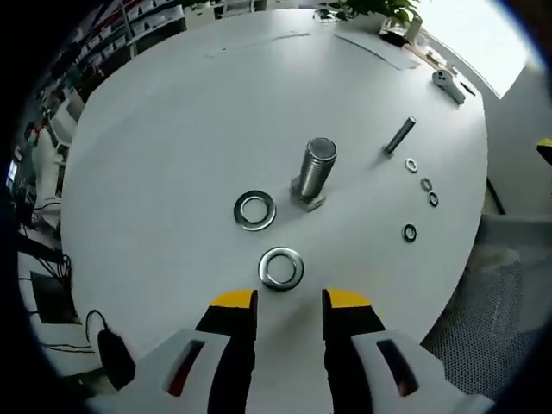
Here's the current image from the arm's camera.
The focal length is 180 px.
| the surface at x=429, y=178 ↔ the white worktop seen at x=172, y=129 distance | 34 centimeters. |
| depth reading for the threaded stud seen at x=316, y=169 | 11 centimeters. |
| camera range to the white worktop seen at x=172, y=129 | 19 centimeters. |
